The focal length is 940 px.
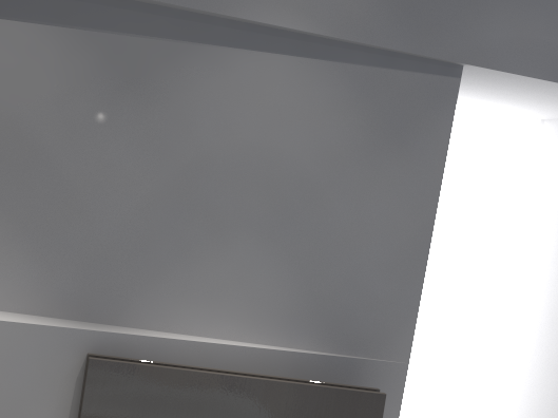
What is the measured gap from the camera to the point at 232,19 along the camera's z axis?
3.23m

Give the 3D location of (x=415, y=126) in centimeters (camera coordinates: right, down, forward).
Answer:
(48, -29, 343)

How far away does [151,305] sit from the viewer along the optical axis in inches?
127

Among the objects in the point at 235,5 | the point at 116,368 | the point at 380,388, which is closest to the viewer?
the point at 116,368

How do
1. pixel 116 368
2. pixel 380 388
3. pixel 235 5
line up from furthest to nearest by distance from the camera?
1. pixel 380 388
2. pixel 235 5
3. pixel 116 368

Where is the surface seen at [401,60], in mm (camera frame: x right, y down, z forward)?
(430, -524, 3398)

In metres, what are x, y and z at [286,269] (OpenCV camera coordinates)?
(0.03, 0.22, 3.34)

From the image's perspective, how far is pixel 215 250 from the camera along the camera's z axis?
3264mm

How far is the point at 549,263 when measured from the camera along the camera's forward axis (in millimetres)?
4484

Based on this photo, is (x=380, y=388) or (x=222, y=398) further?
(x=380, y=388)

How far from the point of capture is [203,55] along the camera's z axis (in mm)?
3211

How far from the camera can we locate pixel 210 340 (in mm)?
3232

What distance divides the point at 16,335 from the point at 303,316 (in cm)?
102

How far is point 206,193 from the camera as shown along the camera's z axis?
10.6 ft

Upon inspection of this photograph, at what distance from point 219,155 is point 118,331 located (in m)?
0.70

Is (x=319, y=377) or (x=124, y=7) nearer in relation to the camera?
(x=124, y=7)

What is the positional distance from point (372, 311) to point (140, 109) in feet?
3.64

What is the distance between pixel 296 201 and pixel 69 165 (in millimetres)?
807

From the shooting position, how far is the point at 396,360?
347 cm

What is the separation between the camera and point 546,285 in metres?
4.47

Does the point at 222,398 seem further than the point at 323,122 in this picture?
No

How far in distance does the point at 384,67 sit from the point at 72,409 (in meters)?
1.61

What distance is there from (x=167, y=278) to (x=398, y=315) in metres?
0.87
